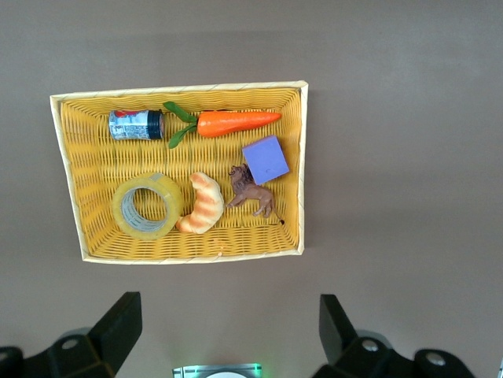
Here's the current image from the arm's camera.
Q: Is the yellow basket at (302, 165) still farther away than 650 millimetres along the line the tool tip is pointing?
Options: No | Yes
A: No
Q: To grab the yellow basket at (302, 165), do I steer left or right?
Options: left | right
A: right
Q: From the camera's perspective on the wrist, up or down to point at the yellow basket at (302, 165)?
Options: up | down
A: up
